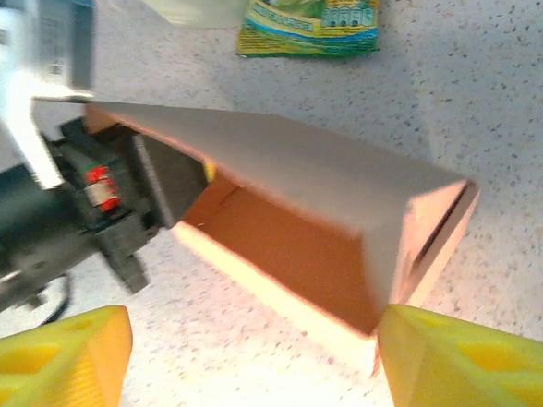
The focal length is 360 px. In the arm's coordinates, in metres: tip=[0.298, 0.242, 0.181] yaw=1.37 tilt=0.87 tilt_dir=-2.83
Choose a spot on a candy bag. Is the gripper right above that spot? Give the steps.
Candy bag: pixel (307, 10)
Where the gripper would land: (385, 302)
Gap right in the image ≈ -0.026 m
Gap up in the image ≈ 0.211 m
Image right, in the arm's axes = (cos(yaw), sin(yaw)) = (cos(1.37), sin(1.37)) = (0.199, 0.980)
Image up, in the arm's axes = (-sin(yaw), cos(yaw)) = (-0.980, 0.199)
Move = gap right × image right + gap up × image up = -0.026 × (0.199, 0.980) + 0.211 × (-0.980, 0.199) = (-0.212, 0.017) m
New position = tip + move = (0.298, 0.242) + (-0.212, 0.017) = (0.086, 0.259) m
Length of the move = √((-0.212)² + 0.017²) = 0.213 m
Lined up (within 0.02 m)? 0.213 ≥ 0.02, so no
